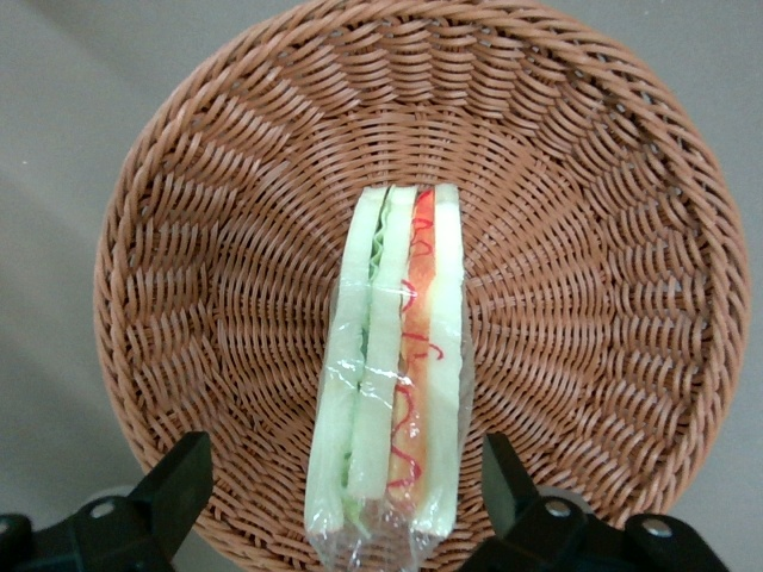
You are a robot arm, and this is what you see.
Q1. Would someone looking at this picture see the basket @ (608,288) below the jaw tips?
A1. Nope.

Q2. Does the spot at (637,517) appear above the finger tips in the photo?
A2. Nope.

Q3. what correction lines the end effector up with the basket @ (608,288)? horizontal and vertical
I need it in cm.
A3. right: 13.0, then up: 4.0

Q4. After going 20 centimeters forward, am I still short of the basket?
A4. Nope.

